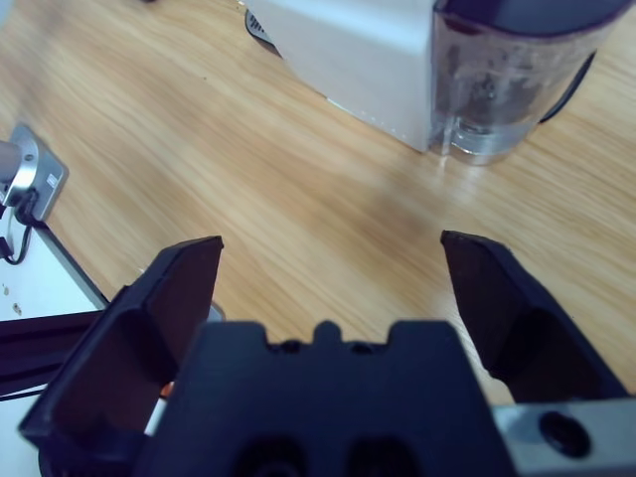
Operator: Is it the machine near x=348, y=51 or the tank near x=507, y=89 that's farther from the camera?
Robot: the machine
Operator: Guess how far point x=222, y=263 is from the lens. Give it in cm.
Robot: 35.9 cm
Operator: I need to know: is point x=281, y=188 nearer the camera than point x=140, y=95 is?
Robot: yes
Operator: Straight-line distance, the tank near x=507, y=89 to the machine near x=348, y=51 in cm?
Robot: 10.5 cm
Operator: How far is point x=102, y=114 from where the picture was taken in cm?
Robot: 44.4 cm
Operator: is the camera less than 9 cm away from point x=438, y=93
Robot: no
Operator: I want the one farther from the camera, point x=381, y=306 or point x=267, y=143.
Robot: point x=267, y=143
